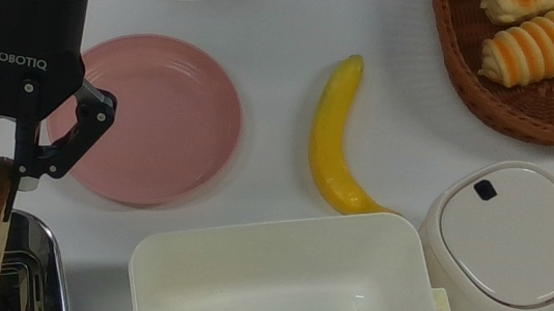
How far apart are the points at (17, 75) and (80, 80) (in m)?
0.04
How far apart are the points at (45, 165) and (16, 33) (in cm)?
9.8
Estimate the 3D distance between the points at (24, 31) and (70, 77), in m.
0.05
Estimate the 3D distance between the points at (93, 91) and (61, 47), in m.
0.04
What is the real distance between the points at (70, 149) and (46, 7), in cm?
9.9
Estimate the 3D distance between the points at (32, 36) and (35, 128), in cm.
6.9
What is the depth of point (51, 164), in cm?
56.5
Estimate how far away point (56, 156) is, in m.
0.56
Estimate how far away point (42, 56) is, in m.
0.51
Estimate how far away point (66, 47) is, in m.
0.52
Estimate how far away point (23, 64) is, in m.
0.53
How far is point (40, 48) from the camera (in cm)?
50.3
